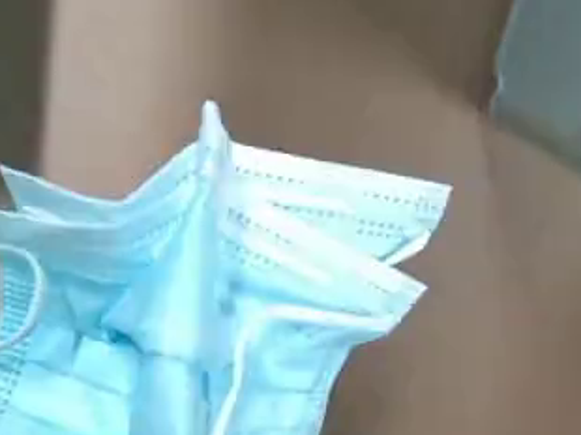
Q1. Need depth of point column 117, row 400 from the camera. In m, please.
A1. Approximately 0.148m

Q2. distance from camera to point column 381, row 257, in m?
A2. Approximately 0.192m

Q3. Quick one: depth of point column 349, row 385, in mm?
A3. Approximately 417mm

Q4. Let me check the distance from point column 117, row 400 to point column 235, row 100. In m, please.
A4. Approximately 0.231m

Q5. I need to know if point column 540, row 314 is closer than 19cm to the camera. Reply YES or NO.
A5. NO

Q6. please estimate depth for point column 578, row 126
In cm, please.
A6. Approximately 26.7cm

